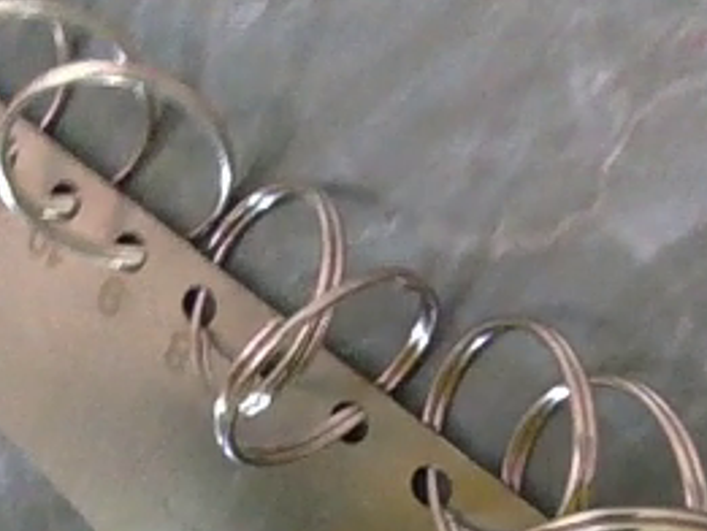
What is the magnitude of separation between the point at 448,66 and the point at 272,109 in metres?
0.019

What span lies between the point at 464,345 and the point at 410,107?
23 millimetres

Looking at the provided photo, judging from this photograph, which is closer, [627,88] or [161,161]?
[627,88]

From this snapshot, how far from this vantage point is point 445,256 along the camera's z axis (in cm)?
9.9

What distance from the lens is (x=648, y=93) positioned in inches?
3.57

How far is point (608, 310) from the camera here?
0.093 metres

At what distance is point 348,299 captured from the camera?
104mm

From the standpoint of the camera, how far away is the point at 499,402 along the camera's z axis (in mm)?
97

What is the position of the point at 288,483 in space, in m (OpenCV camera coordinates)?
(-0.006, 0.022, 0.105)

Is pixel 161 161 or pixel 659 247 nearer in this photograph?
pixel 659 247

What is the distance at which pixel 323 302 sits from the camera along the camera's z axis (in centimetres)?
10.5

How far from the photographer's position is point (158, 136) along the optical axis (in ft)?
0.371

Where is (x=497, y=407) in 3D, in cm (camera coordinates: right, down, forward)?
(1.3, 1.3, 9.7)

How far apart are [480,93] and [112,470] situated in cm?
5.7

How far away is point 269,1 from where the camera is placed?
0.107 metres

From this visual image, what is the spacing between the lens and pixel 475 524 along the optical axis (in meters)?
0.097

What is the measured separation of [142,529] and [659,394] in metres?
0.058

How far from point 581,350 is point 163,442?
4.6 cm

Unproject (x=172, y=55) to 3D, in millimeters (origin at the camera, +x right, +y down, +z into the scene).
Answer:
(-19, -22, 112)

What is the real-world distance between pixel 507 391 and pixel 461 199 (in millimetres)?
18
